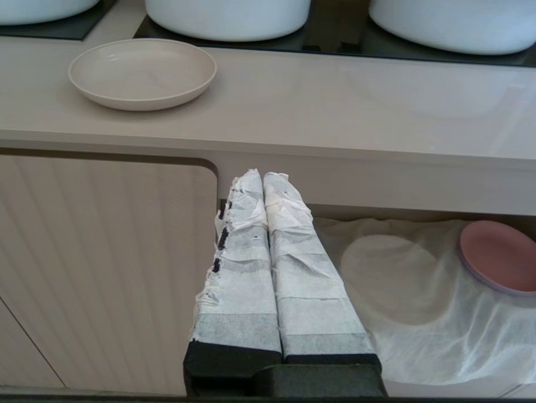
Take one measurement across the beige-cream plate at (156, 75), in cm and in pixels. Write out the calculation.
Physical size ≈ 19.3 cm
Endpoints: (68, 75), (215, 75)
Size in pixels = 215 − 68 = 147 px
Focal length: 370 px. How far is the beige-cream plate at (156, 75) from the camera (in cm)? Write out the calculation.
Distance from the camera = focal length × physical size / size in pixels = 370 × 19.3 / 147 = 48.6 cm
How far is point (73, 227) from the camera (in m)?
0.533
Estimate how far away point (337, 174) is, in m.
0.463
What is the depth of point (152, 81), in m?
0.518
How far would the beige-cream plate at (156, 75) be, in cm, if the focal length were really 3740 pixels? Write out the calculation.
Distance from the camera = focal length × physical size / size in pixels = 3740 × 19.3 / 147 = 491.0 cm
